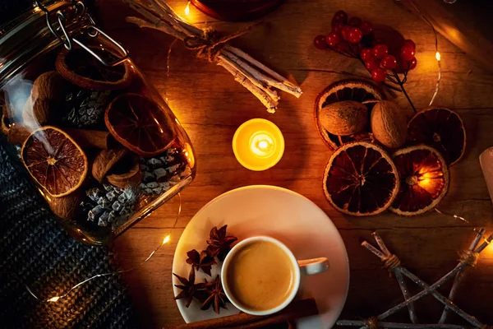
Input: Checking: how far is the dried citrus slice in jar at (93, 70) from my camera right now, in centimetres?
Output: 54
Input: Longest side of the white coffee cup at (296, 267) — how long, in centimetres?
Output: 9
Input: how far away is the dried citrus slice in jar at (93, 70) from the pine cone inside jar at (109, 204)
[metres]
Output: 0.10
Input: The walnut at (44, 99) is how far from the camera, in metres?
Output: 0.53
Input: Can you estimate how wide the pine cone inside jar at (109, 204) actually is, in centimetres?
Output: 3
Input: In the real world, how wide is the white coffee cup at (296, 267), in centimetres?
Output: 6
